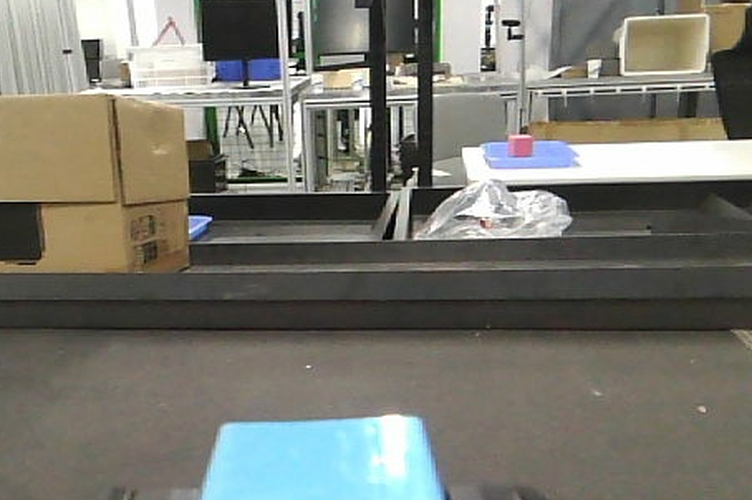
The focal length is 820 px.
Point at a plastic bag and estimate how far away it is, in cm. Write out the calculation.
Position in the image: (482, 211)
Opposite edges: (434, 211), (566, 207)
Apparent size = √((566 − 434)² + (211 − 207)²) = 132 px
Physical size ≈ 26.1 cm
Depth = focal length × physical size / apparent size = 820 × 26.1 / 132 = 162.1 cm
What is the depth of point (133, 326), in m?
1.046
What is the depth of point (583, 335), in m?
0.945
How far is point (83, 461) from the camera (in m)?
0.739
